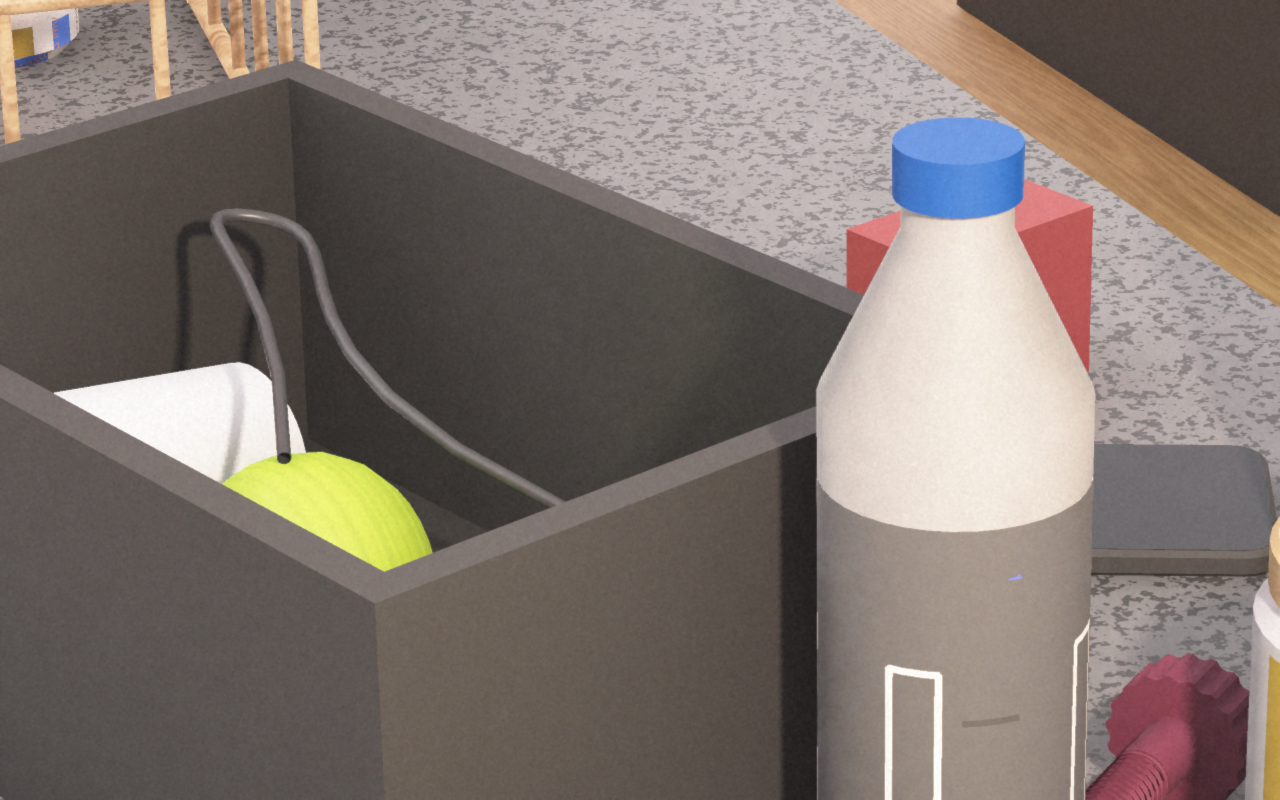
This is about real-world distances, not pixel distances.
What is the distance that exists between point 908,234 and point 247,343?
14.22 inches

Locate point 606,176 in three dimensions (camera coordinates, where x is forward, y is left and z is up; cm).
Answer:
(153.6, 1.2, 7.9)

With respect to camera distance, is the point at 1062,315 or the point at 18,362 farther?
the point at 1062,315

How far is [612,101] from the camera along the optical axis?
1.60 metres

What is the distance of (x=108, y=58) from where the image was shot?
1.66 metres

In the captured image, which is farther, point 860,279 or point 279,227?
point 860,279

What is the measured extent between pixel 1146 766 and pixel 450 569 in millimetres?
206

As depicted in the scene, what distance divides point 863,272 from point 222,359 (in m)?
0.20

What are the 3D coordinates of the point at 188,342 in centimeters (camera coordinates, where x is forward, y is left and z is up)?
(129.0, 13.3, 1.7)

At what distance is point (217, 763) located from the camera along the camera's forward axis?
104.7 cm

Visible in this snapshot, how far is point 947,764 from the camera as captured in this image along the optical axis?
40.09 inches

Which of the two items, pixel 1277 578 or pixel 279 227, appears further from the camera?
pixel 279 227

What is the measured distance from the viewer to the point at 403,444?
1.29 meters

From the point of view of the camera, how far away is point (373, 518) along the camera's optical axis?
114.1 centimetres

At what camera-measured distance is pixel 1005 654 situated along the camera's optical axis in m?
1.01

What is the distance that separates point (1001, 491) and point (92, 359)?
36.9 centimetres

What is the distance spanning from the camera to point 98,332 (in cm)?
126.7

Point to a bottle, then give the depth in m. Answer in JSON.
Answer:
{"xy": [954, 502], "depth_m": 0.991}
